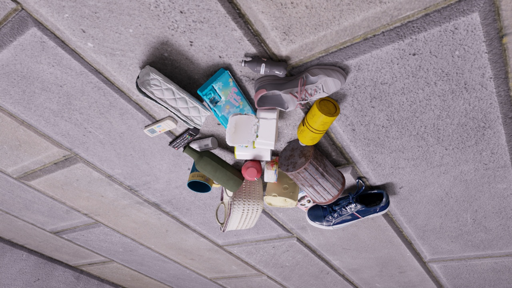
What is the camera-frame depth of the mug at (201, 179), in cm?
124.7
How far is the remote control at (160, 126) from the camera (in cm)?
114.0
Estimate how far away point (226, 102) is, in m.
0.96
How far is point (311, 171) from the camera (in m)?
1.07
